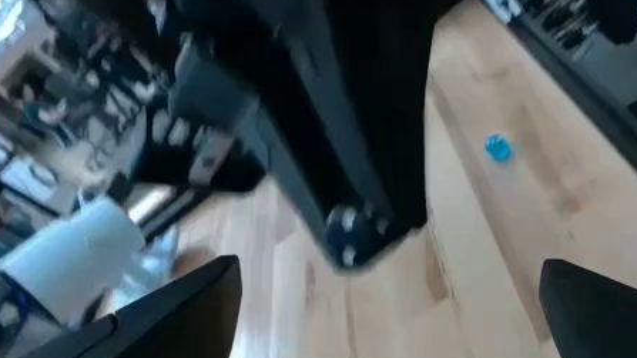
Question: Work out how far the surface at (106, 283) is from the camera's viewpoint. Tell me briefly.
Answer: 0.624 m, roughly.

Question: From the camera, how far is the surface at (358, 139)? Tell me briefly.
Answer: 0.109 m, roughly.

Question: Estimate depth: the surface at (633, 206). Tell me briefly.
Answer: The camera is 0.260 m from the surface at (633, 206).

